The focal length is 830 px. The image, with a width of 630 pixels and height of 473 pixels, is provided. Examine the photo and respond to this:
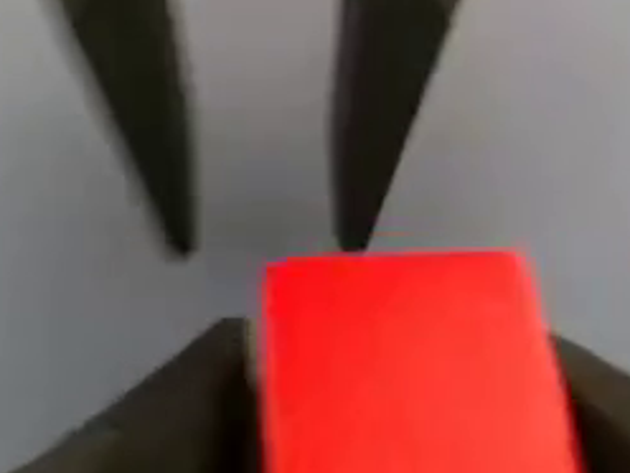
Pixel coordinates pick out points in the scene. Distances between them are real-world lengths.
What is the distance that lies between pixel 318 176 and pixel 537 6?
0.209 ft

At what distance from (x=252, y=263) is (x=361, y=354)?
0.044 meters

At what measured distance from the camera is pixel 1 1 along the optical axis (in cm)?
15.8

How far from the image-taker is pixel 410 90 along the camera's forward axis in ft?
0.329

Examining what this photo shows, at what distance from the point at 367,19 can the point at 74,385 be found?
0.203 feet

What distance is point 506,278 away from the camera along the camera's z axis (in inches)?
3.49

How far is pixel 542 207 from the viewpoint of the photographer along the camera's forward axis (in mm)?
133

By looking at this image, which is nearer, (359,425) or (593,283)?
(359,425)

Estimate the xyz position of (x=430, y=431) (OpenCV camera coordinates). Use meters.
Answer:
(0.011, 0.018, 0.079)

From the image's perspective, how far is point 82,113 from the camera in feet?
0.464

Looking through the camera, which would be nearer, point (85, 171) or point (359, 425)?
point (359, 425)

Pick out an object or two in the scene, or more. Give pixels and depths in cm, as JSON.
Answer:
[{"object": "small red cube", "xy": [412, 423], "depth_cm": 7.9}]

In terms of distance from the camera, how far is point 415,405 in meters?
0.081

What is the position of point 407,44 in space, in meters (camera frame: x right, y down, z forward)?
(0.011, -0.023, 0.097)

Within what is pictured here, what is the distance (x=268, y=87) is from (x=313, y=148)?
0.017 metres

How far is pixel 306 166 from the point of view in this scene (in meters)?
0.137

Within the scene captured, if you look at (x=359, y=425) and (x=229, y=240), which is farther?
(x=229, y=240)

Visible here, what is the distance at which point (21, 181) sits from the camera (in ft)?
0.431
